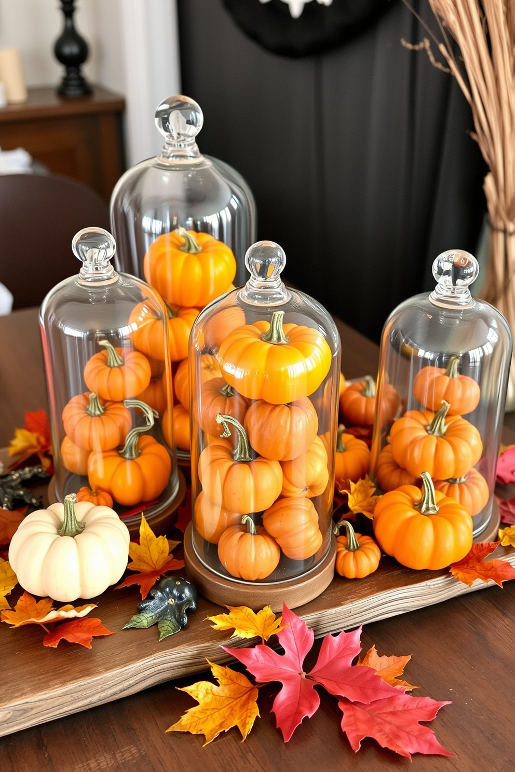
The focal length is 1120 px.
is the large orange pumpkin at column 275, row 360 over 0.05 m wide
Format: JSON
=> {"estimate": true}
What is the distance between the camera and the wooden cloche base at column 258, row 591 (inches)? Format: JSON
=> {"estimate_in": 37.0}
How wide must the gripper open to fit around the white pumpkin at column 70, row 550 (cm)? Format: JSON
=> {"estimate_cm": 10.1}
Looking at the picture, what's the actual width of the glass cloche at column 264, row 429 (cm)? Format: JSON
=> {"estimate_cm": 11.8}
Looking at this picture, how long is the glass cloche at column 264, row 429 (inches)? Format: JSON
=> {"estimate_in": 11.6}
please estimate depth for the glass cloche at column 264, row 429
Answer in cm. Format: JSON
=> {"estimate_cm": 90.5}
